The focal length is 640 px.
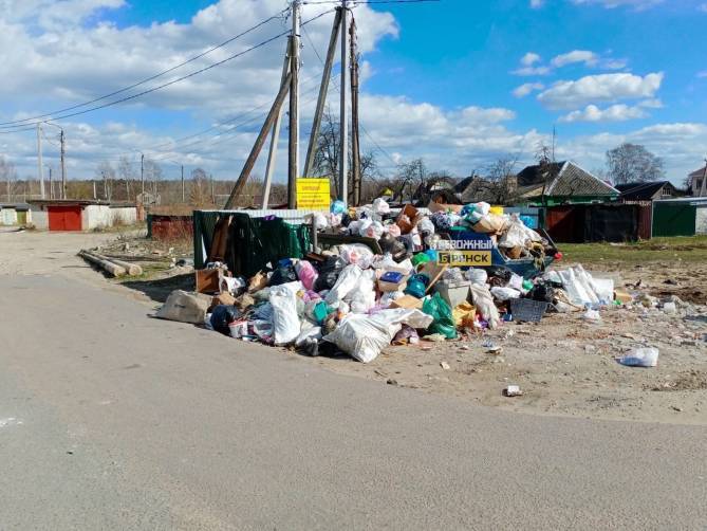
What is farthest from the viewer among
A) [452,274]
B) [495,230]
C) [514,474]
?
[495,230]

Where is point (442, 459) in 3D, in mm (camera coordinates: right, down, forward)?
(597, 1303, 4312)

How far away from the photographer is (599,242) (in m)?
27.9

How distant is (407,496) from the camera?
375cm

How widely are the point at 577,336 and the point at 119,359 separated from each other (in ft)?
19.1

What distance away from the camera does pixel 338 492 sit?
3.80 metres

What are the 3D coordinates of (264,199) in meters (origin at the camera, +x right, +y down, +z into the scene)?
(-2.60, -1.94, 18.83)

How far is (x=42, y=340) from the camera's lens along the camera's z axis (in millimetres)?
8664

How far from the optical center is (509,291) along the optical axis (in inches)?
401

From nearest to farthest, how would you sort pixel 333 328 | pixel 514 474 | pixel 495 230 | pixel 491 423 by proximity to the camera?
pixel 514 474
pixel 491 423
pixel 333 328
pixel 495 230

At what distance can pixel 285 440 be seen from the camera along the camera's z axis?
15.4 ft

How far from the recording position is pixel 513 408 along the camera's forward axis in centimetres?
564

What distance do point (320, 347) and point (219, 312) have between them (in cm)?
209

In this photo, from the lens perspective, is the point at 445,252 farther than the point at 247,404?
Yes

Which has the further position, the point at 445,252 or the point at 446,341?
the point at 445,252

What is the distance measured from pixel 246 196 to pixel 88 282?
31562 millimetres

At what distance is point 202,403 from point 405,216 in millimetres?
7391

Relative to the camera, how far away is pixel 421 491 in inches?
150

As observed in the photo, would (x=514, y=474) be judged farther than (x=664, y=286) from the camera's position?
No

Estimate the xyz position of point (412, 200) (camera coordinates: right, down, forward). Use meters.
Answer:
(2.61, -2.86, 28.28)

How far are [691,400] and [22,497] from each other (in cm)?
530

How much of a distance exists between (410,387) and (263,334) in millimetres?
2977

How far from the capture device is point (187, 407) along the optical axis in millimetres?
5578
